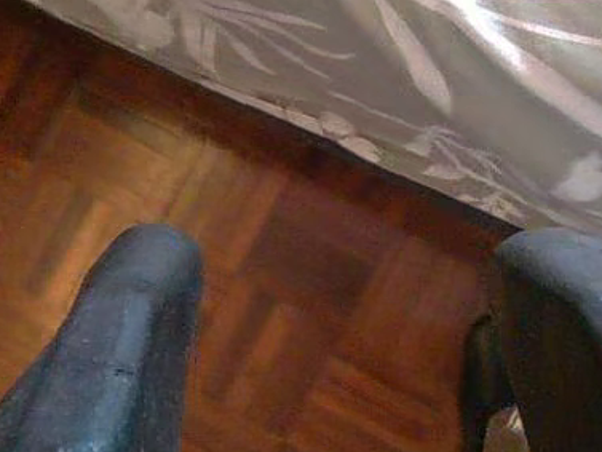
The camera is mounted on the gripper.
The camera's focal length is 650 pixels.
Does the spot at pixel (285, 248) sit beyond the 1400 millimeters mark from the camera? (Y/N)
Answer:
N.
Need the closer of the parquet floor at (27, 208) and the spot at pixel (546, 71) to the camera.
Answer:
The spot at pixel (546, 71).
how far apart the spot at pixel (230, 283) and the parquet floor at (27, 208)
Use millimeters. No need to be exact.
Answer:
242 millimeters.
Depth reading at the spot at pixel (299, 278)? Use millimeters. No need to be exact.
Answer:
665 millimeters.
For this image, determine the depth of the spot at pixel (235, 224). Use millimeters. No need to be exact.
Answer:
669 millimeters.
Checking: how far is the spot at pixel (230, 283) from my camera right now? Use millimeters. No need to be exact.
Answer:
668 millimeters.
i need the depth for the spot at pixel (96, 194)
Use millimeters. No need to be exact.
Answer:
690 millimeters.
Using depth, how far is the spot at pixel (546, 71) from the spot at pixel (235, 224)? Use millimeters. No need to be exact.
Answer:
445 millimeters.
